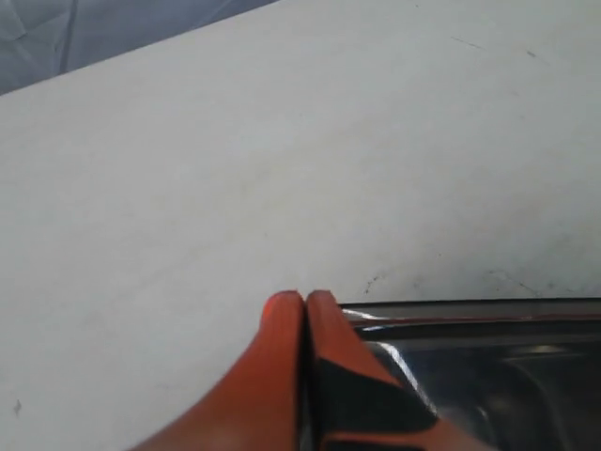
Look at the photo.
<question>Which is the more faraway one, the spot at 362,235 or the spot at 129,434?</question>
<answer>The spot at 362,235 is farther.</answer>
<question>Pick the farther one: the spot at 271,348 or the spot at 78,101.</question>
<answer>Farther: the spot at 78,101</answer>
<question>Between the spot at 69,45 and the spot at 271,348, how far is it?</question>
<answer>17.6 in</answer>
<question>As seen in the photo, which lies farther from the camera: the spot at 69,45 or the spot at 380,354?</question>
<answer>The spot at 69,45 lies farther out.</answer>
<question>How much distance separates the camera from the spot at 577,179?</question>
<answer>13.5 in, roughly.</answer>
